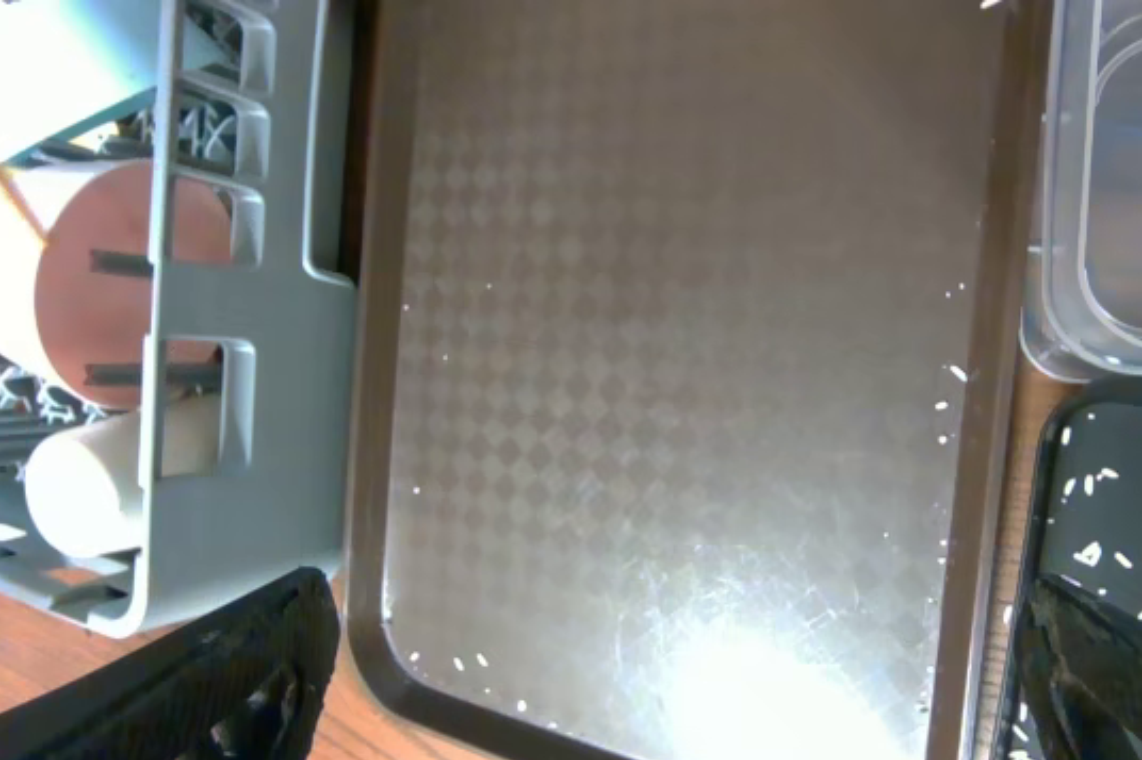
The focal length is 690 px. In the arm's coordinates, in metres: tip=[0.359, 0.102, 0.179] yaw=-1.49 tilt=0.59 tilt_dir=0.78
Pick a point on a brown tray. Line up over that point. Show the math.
Brown tray: at (689, 267)
Where the gripper would land: (859, 478)
Gap right in the image ≈ -0.071 m
Gap up in the image ≈ 0.085 m
Image right, in the arm's axes = (cos(yaw), sin(yaw)) = (cos(-1.49), sin(-1.49)) = (0.081, -0.997)
Image up, in the arm's axes = (-sin(yaw), cos(yaw)) = (0.997, 0.081)
Move = gap right × image right + gap up × image up = -0.071 × (0.081, -0.997) + 0.085 × (0.997, 0.081) = (0.079, 0.078) m
New position = tip + move = (0.359, 0.102) + (0.079, 0.078) = (0.438, 0.180) m
Length of the move = √(0.079² + 0.078²) = 0.111 m
Lined up already (within 0.02 m)? 0.111 ≥ 0.02, so no
